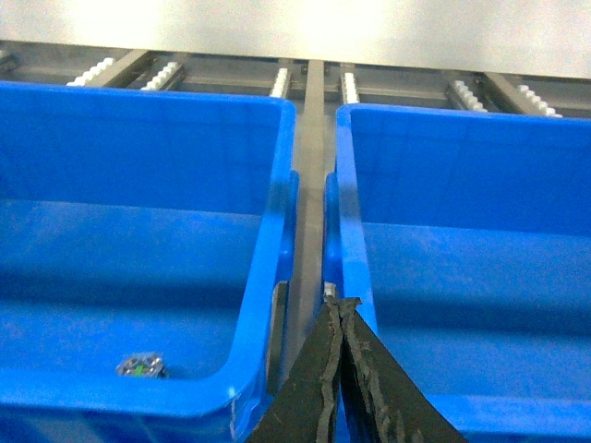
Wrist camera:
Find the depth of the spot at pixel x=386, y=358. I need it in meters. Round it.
0.08 m
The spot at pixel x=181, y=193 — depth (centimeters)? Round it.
46 cm
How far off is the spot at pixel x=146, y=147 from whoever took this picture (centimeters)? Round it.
42 cm
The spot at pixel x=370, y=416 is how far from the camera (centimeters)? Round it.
7 cm
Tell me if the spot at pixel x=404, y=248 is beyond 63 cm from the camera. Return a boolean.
False
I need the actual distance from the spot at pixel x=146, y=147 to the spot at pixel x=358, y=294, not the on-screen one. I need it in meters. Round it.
0.33 m
